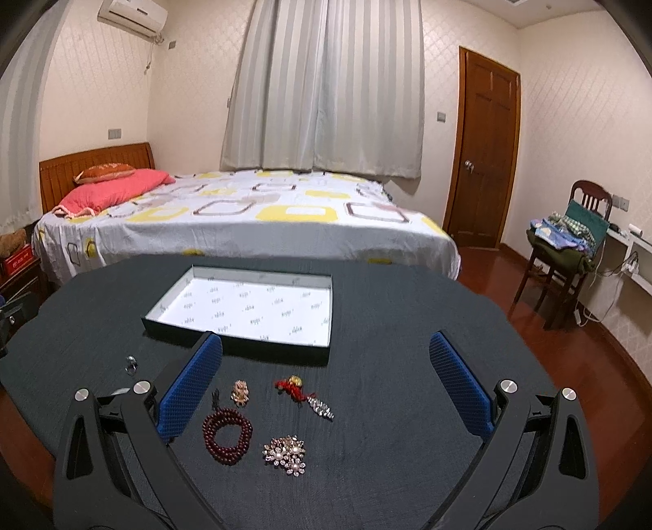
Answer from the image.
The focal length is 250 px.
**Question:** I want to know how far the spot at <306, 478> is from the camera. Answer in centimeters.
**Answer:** Roughly 18.9 cm from the viewpoint.

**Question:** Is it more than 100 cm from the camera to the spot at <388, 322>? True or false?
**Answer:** False.

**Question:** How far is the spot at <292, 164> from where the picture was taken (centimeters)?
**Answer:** It's about 189.6 cm away.

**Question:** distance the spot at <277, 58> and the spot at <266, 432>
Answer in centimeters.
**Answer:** It's about 221.8 cm.

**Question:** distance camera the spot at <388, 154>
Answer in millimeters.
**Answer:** 1871 mm from the camera.

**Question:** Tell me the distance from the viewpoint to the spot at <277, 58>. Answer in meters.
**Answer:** Somewhere near 1.475 m.

